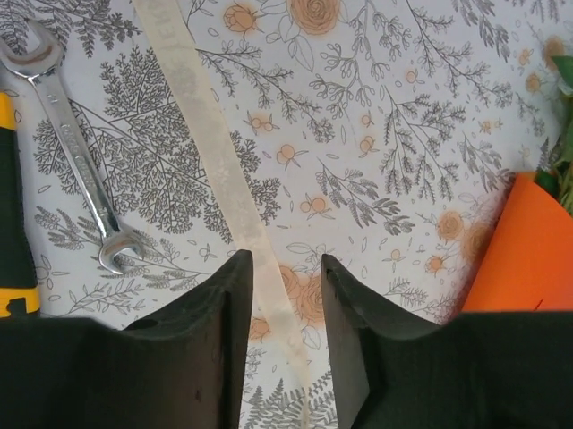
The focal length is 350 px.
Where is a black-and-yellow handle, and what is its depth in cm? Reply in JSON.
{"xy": [19, 281], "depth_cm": 19.6}
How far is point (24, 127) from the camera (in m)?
0.197
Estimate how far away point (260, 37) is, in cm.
23.6
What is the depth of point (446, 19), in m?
0.287
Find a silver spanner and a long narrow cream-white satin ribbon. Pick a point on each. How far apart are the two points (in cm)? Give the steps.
Silver spanner: at (38, 66), depth: about 19.5 cm
Long narrow cream-white satin ribbon: at (172, 42), depth: about 21.7 cm
Offset across the image: about 7.2 cm
Depth offset = 21.7 - 19.5 = 2.2 cm
Total distance = sqrt(offset across the image^2 + depth offset^2) = sqrt(7.2^2 + 2.2^2) = 7.5 cm
